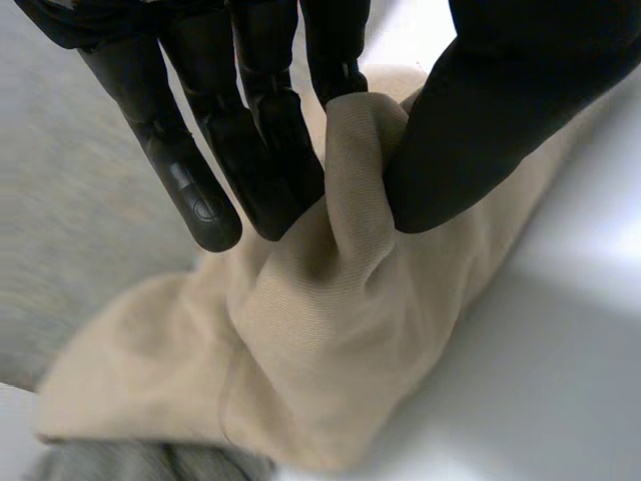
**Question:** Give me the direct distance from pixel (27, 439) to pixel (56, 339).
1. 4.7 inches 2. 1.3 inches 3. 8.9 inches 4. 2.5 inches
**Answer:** 1.

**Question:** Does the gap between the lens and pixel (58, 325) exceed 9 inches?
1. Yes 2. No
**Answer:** 1.

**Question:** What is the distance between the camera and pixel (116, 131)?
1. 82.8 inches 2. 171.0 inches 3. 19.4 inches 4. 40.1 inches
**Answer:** 3.

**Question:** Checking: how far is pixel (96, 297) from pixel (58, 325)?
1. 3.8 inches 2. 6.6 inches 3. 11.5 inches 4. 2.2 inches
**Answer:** 4.

